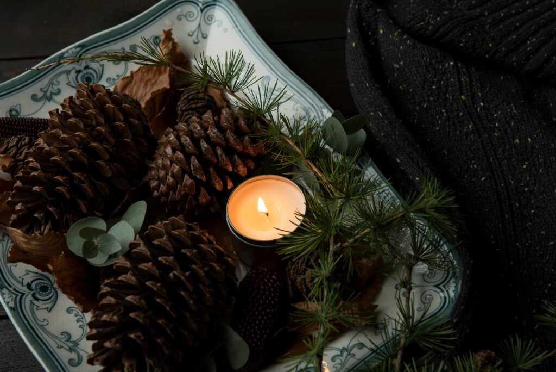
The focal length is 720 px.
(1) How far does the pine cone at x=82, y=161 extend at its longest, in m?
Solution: 0.083 m
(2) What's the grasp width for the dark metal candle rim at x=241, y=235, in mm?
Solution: 36 mm
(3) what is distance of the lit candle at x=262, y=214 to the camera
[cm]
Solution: 37.7 cm
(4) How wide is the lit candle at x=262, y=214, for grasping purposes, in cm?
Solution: 3.6 cm
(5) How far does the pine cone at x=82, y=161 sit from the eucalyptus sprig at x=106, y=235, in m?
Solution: 0.037 m
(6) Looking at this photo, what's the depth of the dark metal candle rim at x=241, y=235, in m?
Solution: 0.353 m
